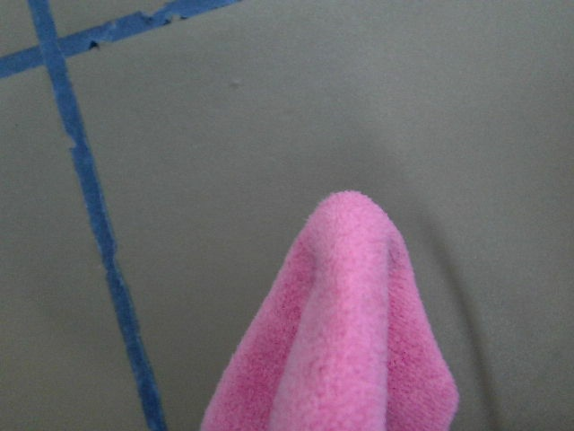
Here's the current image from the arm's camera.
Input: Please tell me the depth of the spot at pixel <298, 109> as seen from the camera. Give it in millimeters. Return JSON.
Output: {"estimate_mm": 192}
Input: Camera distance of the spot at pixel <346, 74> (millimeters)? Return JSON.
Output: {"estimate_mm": 191}
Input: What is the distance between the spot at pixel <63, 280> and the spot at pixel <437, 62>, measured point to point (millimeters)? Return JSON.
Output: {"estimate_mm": 203}
